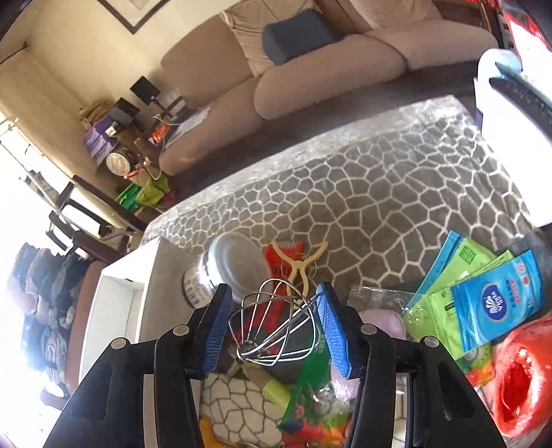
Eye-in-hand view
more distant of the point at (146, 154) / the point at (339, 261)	The point at (146, 154)
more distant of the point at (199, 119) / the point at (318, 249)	The point at (199, 119)
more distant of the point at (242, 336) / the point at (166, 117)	The point at (166, 117)
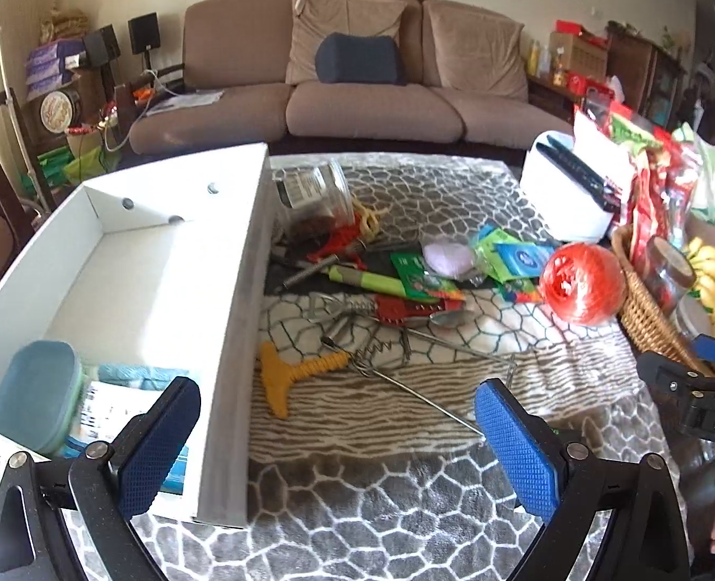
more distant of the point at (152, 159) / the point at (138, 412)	The point at (152, 159)
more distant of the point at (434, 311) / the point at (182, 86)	The point at (182, 86)
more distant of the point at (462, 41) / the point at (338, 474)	The point at (462, 41)
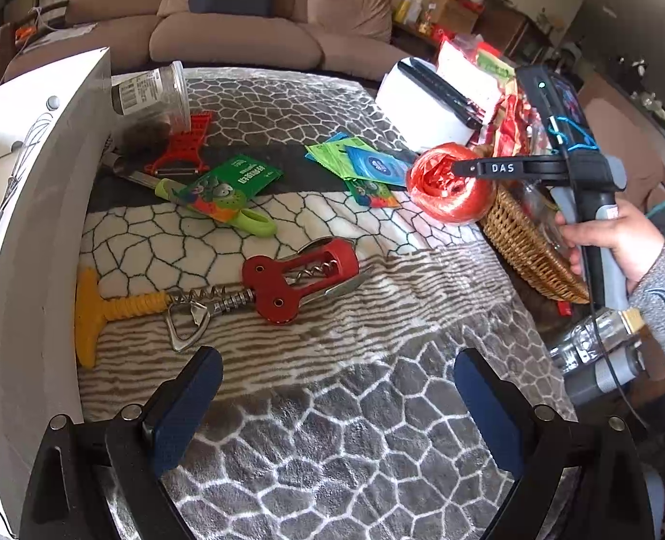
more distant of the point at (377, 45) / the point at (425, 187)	The point at (377, 45)
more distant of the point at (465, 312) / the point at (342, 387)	The point at (465, 312)
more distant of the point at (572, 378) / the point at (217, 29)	The point at (217, 29)
